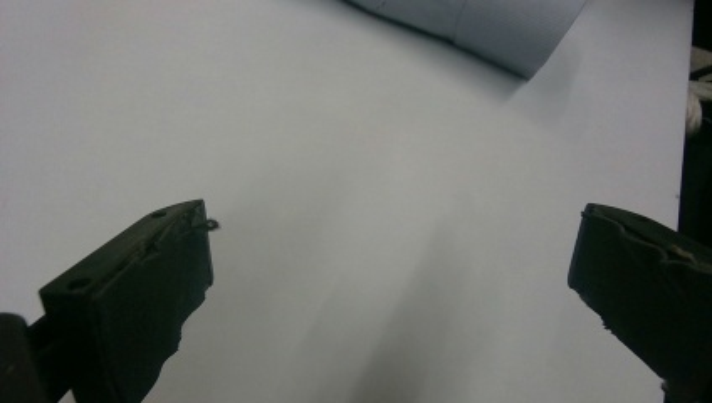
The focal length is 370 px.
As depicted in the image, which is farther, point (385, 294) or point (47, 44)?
point (47, 44)

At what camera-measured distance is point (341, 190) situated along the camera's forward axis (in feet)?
0.583

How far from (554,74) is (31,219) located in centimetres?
29.4

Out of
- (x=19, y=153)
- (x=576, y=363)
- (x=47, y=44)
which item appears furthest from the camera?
(x=47, y=44)

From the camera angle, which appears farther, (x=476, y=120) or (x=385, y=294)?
(x=476, y=120)

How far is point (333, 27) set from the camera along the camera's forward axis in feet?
0.779

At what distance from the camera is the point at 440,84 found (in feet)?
0.719

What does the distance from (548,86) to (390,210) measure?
13.9 centimetres

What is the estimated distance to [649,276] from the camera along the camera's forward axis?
0.068 m

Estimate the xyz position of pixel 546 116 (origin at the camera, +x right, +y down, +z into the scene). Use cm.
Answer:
(11.2, -5.0, 21.4)

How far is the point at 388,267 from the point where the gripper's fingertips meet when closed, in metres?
0.052

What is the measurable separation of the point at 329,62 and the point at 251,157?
0.266ft

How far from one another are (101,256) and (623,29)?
1.120ft

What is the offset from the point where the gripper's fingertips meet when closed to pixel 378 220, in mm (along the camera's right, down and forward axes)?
(1, 1, 58)

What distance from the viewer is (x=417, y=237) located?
0.169 metres

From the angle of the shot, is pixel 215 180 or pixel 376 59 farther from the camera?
pixel 376 59

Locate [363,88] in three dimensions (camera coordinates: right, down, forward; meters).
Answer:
(0.004, -0.067, 0.213)

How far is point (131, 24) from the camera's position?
225 millimetres

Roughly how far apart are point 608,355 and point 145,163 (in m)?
0.225

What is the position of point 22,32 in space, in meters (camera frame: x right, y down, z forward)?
(-0.197, -0.100, 0.214)

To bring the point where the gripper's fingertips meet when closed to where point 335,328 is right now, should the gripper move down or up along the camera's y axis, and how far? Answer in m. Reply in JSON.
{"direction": "down", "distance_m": 0.043}

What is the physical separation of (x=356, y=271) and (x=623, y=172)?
6.24 inches

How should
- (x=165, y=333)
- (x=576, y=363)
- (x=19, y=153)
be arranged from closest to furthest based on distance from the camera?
1. (x=165, y=333)
2. (x=576, y=363)
3. (x=19, y=153)

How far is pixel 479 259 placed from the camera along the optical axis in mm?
166

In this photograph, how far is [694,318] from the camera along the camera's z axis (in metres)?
0.061

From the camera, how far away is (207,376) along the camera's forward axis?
0.440ft

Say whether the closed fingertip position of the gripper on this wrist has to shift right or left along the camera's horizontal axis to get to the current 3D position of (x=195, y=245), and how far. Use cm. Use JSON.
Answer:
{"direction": "left", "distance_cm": 4.7}
